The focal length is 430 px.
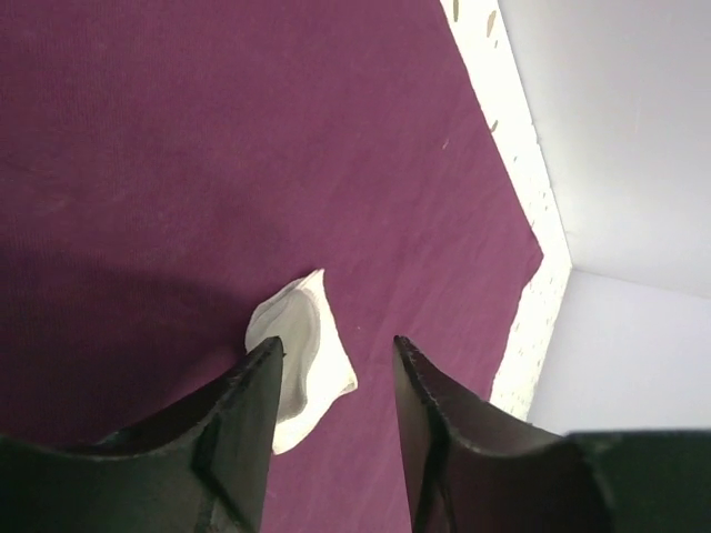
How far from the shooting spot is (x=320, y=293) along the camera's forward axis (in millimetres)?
185

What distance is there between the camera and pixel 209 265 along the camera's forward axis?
0.451 feet

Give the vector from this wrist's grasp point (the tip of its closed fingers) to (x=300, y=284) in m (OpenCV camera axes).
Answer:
(-0.017, -0.019, 0.024)

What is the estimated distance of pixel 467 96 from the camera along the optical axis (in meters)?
0.266

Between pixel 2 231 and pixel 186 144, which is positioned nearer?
pixel 2 231

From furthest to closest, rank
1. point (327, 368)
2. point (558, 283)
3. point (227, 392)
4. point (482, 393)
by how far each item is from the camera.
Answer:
1. point (558, 283)
2. point (482, 393)
3. point (327, 368)
4. point (227, 392)

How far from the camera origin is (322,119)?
16.5cm

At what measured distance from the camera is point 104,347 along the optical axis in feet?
0.379

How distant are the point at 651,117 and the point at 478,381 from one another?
0.925 ft

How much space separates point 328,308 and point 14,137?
0.126m

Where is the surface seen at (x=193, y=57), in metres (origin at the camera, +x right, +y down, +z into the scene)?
(-0.046, -0.058, 0.117)

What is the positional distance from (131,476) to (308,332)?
13.0 cm

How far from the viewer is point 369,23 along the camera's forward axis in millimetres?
174

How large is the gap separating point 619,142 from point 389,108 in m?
0.301

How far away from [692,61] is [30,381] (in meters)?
0.379

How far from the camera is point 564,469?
0.118 feet

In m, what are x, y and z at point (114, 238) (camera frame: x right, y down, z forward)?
(-0.064, -0.008, 0.111)

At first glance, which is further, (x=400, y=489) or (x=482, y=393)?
(x=482, y=393)

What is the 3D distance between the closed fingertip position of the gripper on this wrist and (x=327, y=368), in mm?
53

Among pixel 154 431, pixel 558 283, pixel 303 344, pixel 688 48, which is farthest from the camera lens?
pixel 558 283

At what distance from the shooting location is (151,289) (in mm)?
123

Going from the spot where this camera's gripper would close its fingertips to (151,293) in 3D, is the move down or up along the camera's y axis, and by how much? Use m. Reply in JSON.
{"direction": "up", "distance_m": 0.018}

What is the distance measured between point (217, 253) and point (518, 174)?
33.8cm

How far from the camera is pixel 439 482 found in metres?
0.072

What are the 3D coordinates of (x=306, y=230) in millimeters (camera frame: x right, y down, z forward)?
(-22, -16, 172)

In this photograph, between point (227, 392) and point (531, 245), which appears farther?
point (531, 245)

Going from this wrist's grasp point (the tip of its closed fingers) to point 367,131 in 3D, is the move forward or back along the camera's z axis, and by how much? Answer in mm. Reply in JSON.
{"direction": "forward", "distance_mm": 42}
